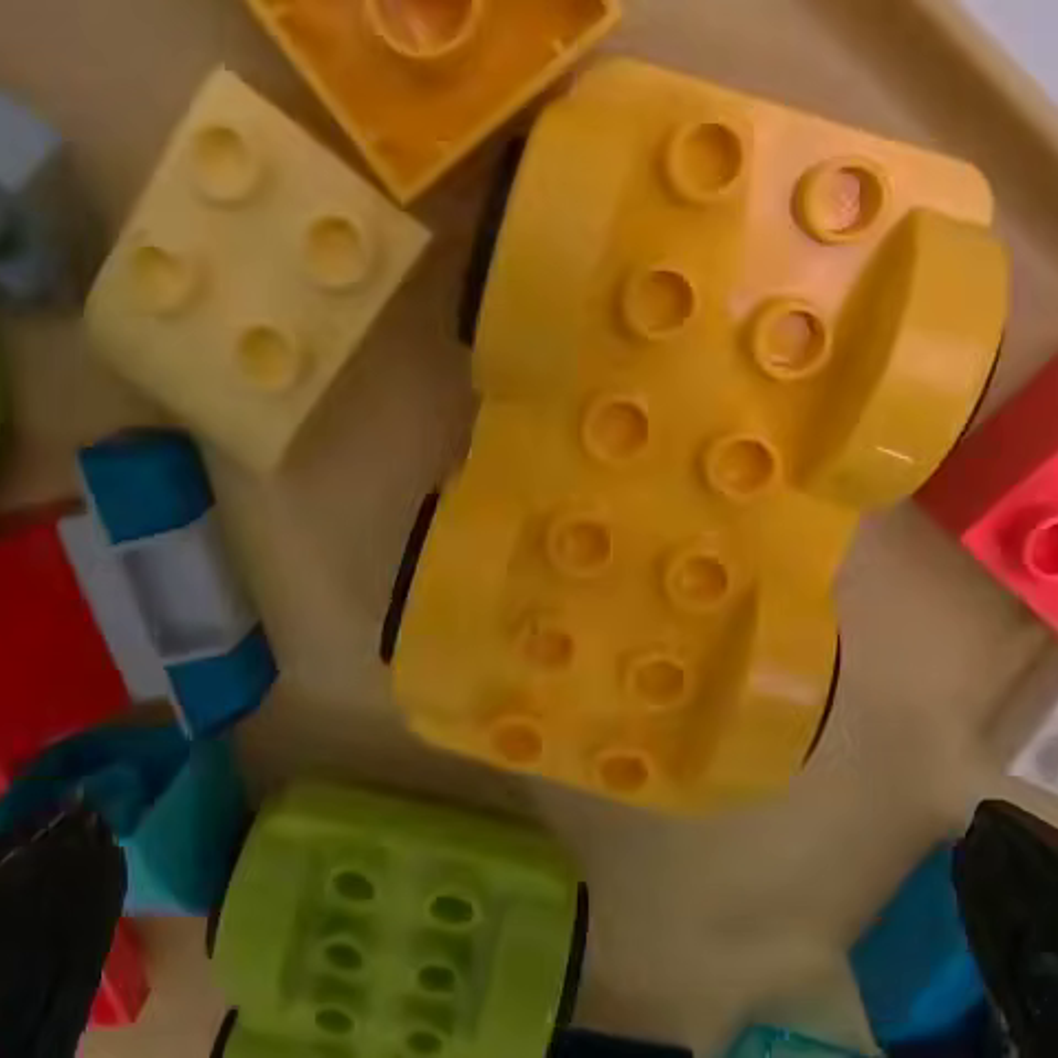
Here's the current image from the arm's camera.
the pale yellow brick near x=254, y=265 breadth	1.3 inches
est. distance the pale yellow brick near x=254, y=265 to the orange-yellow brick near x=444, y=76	1.3 inches
